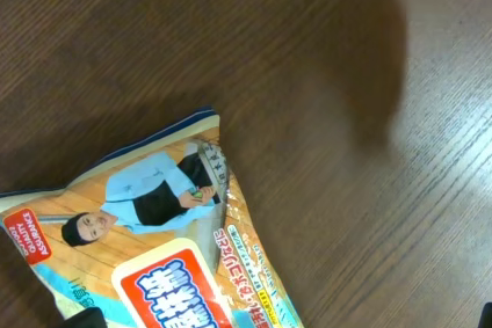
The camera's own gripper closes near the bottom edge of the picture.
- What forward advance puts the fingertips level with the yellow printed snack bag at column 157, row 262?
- 10.1 cm from the fingertips.
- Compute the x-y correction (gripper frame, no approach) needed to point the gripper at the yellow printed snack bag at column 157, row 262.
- Go 7.7 cm left and 5.5 cm down.
